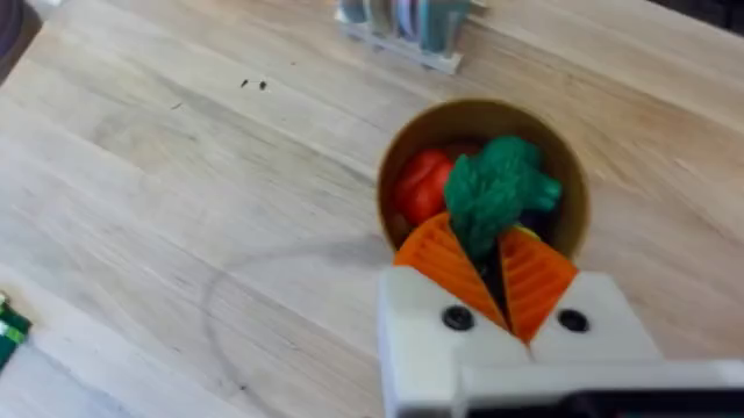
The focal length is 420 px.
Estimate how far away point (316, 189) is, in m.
0.389
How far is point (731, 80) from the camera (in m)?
0.381
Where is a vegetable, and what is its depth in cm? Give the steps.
Location: (422, 180)
Opposite edges: (413, 224), (430, 149)
Apparent size = sqrt((430 - 413)^2 + (224 - 149)^2) = 77 px
Real size ≈ 5.9 cm
Depth = focal length * real size / apparent size = 420 * 5.9 / 77 = 32.2 cm
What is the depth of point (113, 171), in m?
0.407
